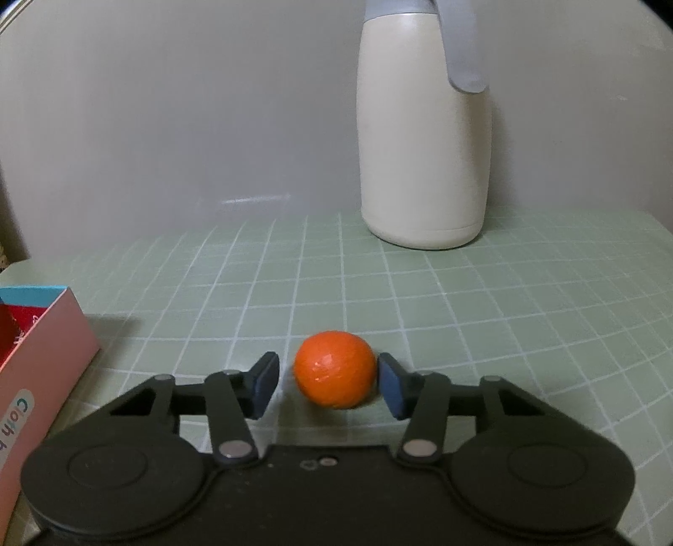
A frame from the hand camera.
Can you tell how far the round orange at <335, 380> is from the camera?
About 138 mm.
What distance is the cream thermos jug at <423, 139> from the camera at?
About 225 mm.
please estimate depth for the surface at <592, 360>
About 151 mm.
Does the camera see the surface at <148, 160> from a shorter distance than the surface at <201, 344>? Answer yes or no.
No.
